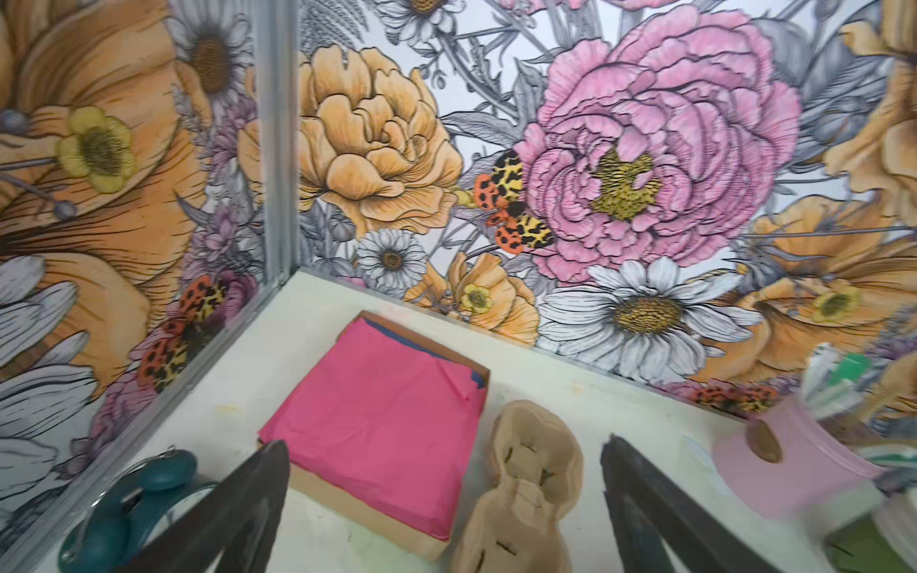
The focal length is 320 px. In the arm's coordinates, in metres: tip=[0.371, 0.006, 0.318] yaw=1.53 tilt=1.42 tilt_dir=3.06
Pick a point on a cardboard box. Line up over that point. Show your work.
Cardboard box: at (412, 540)
Spot straight below the gripper: below the image
Offset right in the image ~ 0.042 m
Offset up in the image ~ 0.065 m
Image right, in the arm's axes = (cos(yaw), sin(yaw)) = (cos(1.53), sin(1.53)) = (0.041, 0.999)
Image up, in the arm's axes = (-sin(yaw), cos(yaw)) = (-0.999, 0.041)
Move = offset right * image right + offset up * image up = 0.042 * (0.041, 0.999) + 0.065 * (-0.999, 0.041) = (-0.063, 0.045) m
New position = tip + move = (0.371, 0.006) + (-0.063, 0.045) = (0.308, 0.051) m
Length of the move = sqrt((-0.063)**2 + 0.045**2) = 0.077 m
Lined up already (within 0.02 m)? 0.077 >= 0.02, so no
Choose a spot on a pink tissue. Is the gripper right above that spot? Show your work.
Pink tissue: at (377, 419)
Spot straight below the gripper: below the image
Offset right in the image ~ -0.009 m
Offset up in the image ~ 0.169 m
Image right, in the arm's axes = (cos(yaw), sin(yaw)) = (cos(1.53), sin(1.53)) = (0.041, 0.999)
Image up, in the arm's axes = (-sin(yaw), cos(yaw)) = (-0.999, 0.041)
Move = offset right * image right + offset up * image up = -0.009 * (0.041, 0.999) + 0.169 * (-0.999, 0.041) = (-0.169, -0.002) m
New position = tip + move = (0.371, 0.006) + (-0.169, -0.002) = (0.202, 0.004) m
Length of the move = sqrt((-0.169)**2 + (-0.002)**2) = 0.169 m
Lined up (within 0.02 m)? 0.169 >= 0.02, so no
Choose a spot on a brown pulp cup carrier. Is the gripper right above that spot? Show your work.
Brown pulp cup carrier: at (511, 538)
Spot straight below the gripper: below the image
Offset right in the image ~ 0.145 m
Offset up in the image ~ 0.073 m
Image right, in the arm's axes = (cos(yaw), sin(yaw)) = (cos(1.53), sin(1.53)) = (0.041, 0.999)
Image up, in the arm's axes = (-sin(yaw), cos(yaw)) = (-0.999, 0.041)
Move = offset right * image right + offset up * image up = 0.145 * (0.041, 0.999) + 0.073 * (-0.999, 0.041) = (-0.067, 0.148) m
New position = tip + move = (0.371, 0.006) + (-0.067, 0.148) = (0.304, 0.154) m
Length of the move = sqrt((-0.067)**2 + 0.148**2) = 0.162 m
Lined up (within 0.02 m)? 0.162 >= 0.02, so no
